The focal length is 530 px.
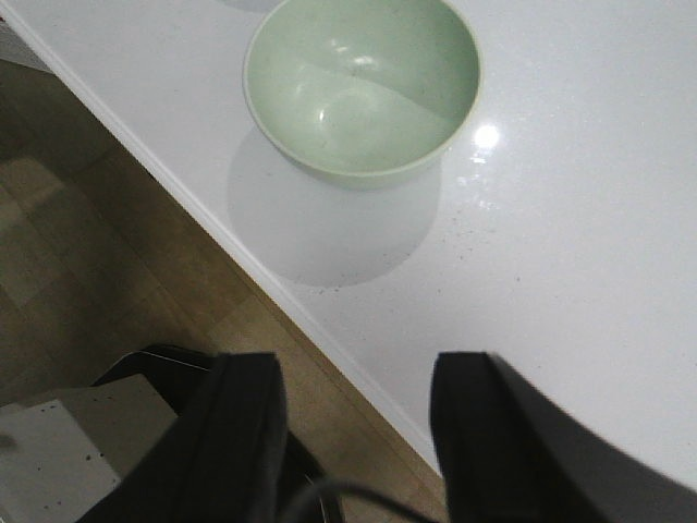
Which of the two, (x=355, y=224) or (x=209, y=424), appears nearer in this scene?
(x=209, y=424)

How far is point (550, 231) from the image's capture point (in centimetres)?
33.0

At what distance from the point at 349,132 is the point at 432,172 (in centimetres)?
6.2

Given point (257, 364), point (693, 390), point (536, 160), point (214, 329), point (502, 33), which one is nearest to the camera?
point (257, 364)

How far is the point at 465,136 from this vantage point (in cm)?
35.3

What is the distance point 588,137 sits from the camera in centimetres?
35.0

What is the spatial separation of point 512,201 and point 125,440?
0.657 m

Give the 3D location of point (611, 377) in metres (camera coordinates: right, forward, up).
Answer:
(0.148, 0.301, -0.072)

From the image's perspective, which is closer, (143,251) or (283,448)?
(283,448)

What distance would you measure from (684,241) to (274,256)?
247 millimetres

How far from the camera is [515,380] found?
96mm

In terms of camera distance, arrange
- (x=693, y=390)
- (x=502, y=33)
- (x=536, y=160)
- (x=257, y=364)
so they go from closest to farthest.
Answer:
(x=257, y=364), (x=693, y=390), (x=536, y=160), (x=502, y=33)

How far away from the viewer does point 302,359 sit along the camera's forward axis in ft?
3.920

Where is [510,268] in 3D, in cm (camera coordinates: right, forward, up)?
(9.9, 32.3, -1.2)

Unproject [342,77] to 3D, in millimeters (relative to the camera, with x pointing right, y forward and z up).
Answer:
(-2, 364, 116)

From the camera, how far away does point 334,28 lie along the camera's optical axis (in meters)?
0.344

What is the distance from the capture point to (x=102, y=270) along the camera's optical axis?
1.322m

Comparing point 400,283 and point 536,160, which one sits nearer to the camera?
point 400,283

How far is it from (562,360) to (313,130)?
0.208 meters

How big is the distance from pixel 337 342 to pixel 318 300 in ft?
0.091

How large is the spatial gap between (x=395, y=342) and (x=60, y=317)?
121.3cm

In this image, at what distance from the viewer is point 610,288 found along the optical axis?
12.48 inches

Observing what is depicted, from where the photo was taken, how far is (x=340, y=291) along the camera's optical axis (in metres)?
0.322
